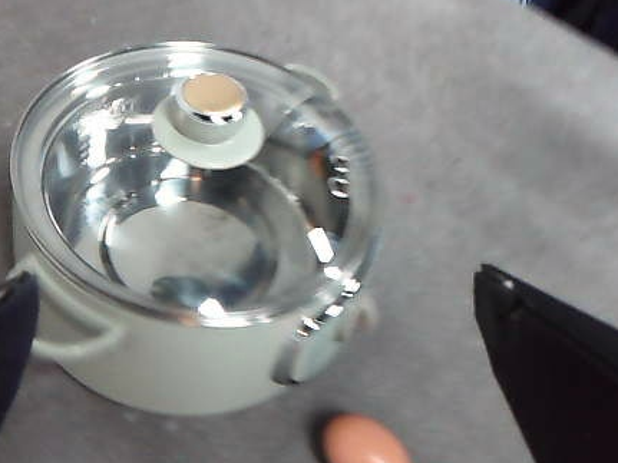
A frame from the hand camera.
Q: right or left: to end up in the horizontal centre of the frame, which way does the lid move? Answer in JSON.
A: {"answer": "right"}
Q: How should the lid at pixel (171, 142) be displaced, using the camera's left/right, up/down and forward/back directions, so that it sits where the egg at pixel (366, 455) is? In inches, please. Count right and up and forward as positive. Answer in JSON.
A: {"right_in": 4.8, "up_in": -7.8, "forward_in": 0.9}
